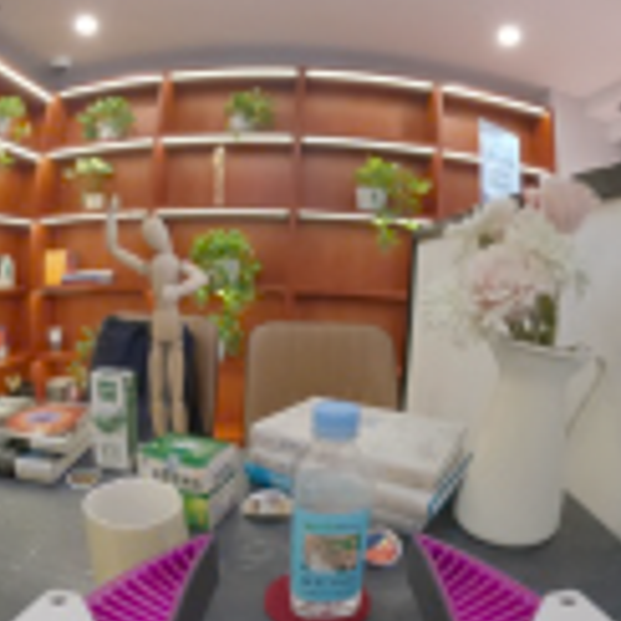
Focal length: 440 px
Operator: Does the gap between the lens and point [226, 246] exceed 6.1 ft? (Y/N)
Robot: Y
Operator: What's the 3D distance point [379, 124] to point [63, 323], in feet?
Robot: 7.5
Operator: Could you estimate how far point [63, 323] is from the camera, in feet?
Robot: 8.2
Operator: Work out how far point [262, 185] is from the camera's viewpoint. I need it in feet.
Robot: 8.1
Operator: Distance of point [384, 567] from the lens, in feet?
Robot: 1.2
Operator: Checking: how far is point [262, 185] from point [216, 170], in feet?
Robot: 0.9
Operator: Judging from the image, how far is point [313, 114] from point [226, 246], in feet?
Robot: 3.1
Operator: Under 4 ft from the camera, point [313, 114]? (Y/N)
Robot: N
